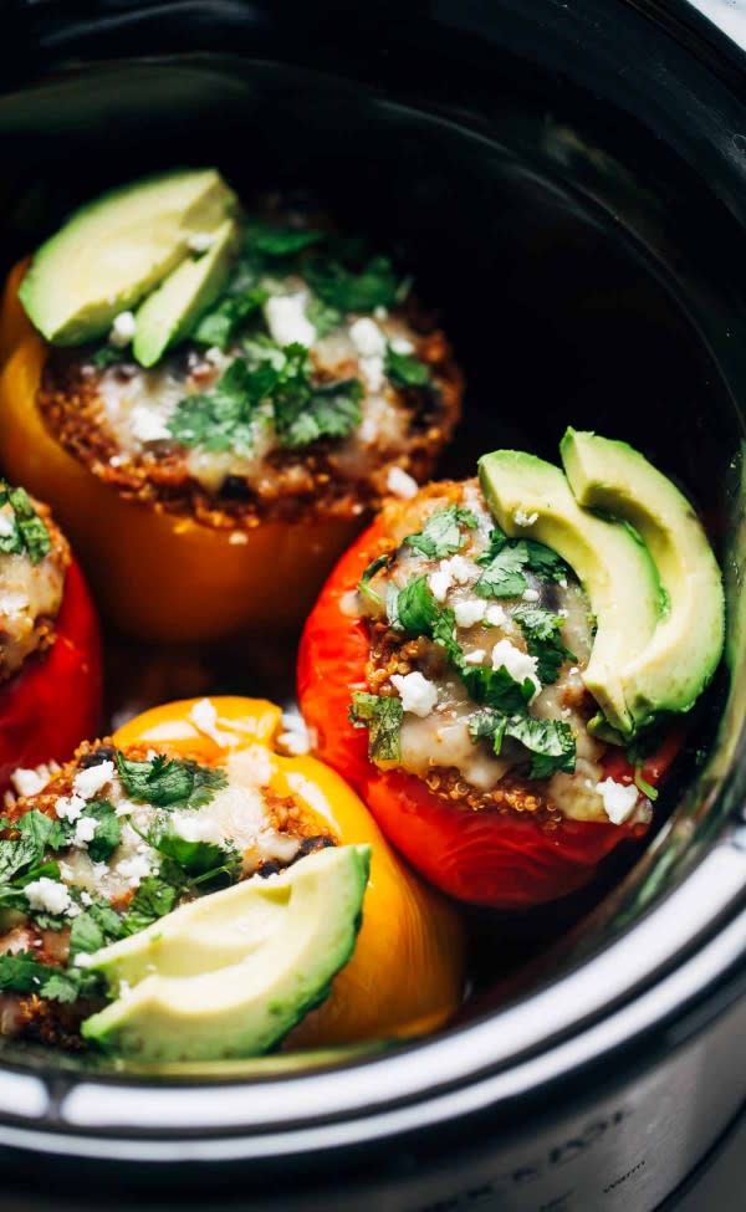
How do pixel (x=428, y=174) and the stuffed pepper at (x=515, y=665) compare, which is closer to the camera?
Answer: the stuffed pepper at (x=515, y=665)
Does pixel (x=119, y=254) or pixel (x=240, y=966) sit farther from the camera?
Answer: pixel (x=119, y=254)
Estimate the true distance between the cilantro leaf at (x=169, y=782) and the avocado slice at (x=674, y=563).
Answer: about 111 mm
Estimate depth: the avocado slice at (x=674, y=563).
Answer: about 426 mm
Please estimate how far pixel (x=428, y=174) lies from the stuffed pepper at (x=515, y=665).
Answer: about 131 mm
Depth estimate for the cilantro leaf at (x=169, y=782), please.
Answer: about 428 mm
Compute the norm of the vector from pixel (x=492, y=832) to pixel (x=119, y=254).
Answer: about 155 mm
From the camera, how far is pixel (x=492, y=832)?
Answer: about 427 mm
